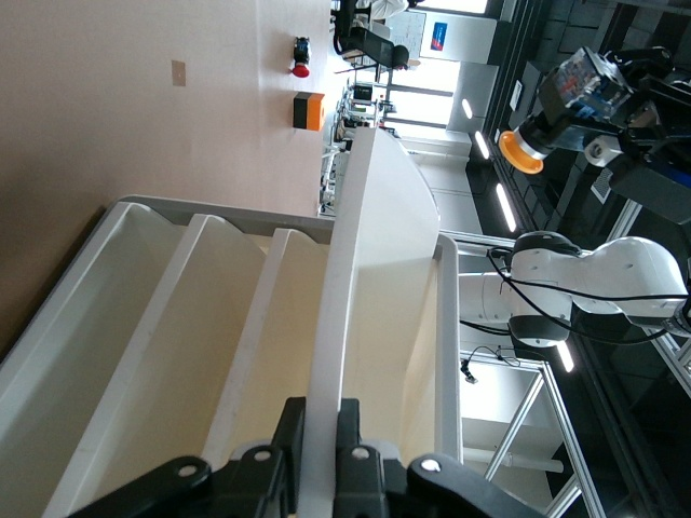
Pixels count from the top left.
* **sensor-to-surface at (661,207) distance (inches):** 16
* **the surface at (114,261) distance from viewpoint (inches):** 13
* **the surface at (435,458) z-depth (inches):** 4
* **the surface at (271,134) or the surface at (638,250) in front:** surface at (638,250)
